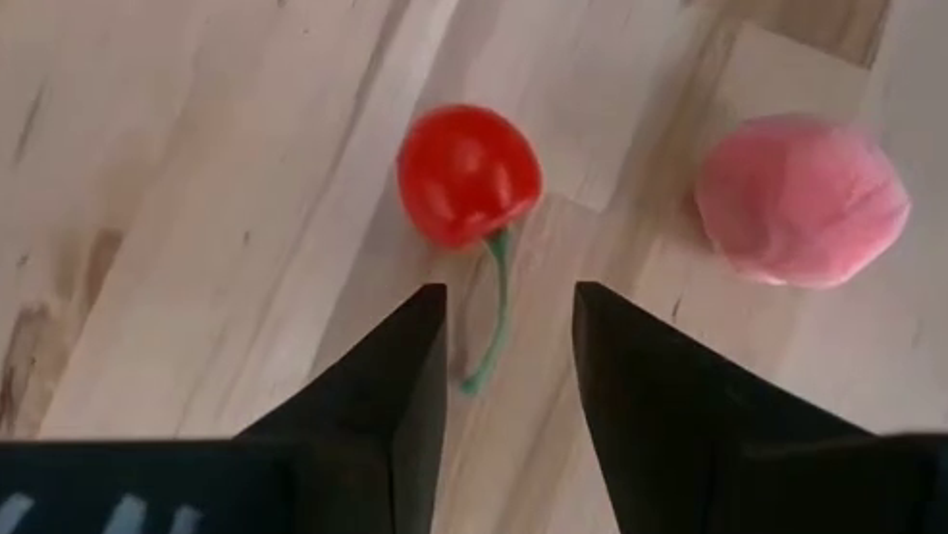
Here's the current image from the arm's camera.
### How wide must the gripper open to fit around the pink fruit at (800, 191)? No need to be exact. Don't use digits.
thirty millimetres

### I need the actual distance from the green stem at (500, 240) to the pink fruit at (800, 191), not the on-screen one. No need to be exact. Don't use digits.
fifty-two millimetres

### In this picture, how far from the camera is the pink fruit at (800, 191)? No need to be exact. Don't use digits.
one hundred two millimetres

